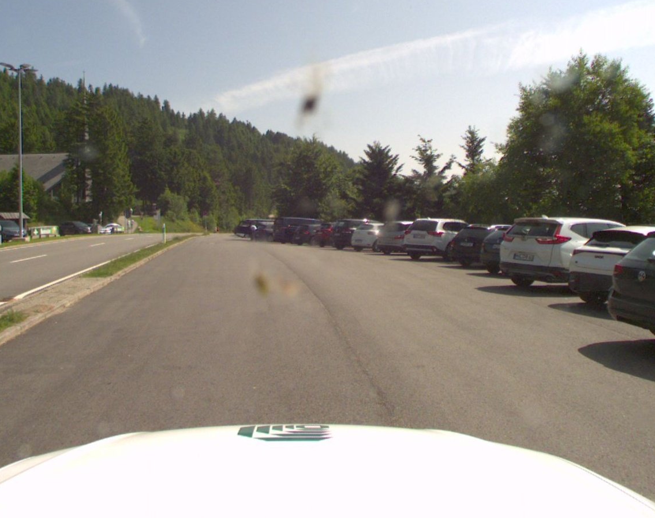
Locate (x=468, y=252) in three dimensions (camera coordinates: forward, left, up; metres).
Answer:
(19.32, -4.63, 0.26)

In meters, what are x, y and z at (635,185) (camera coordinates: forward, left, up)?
(25.76, -13.37, 3.25)

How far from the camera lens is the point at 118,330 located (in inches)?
296

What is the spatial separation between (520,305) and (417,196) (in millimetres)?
31558

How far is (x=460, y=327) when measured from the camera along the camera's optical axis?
8019 mm

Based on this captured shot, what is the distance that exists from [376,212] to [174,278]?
101 feet

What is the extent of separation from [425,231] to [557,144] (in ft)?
22.8

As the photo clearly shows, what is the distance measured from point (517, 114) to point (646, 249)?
23.7 metres

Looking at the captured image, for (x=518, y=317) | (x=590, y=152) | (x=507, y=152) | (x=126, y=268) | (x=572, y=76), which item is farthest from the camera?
(x=507, y=152)

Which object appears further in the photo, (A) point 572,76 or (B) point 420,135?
(B) point 420,135

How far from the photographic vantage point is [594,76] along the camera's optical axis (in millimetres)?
24821

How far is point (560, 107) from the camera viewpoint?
24.1 metres

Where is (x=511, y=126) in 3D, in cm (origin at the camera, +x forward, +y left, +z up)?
(2768, -879, 641)

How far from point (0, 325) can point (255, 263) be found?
12.0 m

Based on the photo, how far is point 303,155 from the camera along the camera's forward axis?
4998 cm

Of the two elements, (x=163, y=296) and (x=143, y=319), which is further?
(x=163, y=296)

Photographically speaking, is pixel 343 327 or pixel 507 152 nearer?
pixel 343 327

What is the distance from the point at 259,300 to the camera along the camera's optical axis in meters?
10.2

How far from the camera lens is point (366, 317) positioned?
28.4 ft

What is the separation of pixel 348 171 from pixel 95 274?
39436mm

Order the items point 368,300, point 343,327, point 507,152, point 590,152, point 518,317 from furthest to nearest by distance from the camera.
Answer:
point 507,152, point 590,152, point 368,300, point 518,317, point 343,327

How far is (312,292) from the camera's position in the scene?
11315 mm

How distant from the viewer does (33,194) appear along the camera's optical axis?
2935 inches
